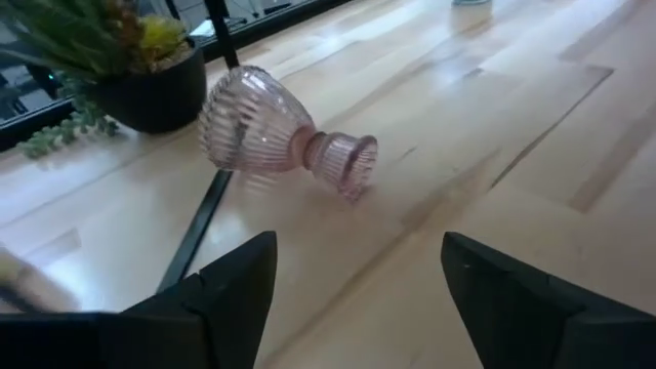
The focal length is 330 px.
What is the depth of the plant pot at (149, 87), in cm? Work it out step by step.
Real span ≈ 8.3 cm
Edges: (108, 114), (205, 82)
Span in pixels = √((205 - 108)² + (114 - 82)²) = 102 px
Depth = focal length · real span / span in pixels = 330 · 8.3 / 102 = 26.9 cm
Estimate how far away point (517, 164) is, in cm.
19.3
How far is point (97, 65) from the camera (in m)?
0.228
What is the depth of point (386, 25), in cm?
39.7
